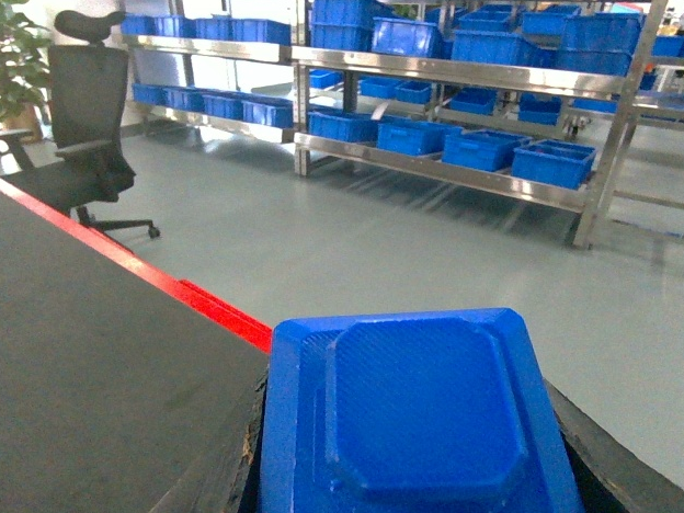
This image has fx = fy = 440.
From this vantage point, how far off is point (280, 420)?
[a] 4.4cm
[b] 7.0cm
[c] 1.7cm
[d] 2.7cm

b

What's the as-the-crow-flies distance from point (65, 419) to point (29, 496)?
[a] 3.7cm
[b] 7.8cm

b

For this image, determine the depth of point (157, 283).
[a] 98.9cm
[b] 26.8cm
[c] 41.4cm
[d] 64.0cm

d

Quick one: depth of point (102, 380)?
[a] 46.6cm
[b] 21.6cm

a

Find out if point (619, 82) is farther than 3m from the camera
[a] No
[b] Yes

a

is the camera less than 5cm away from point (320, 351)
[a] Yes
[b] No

b

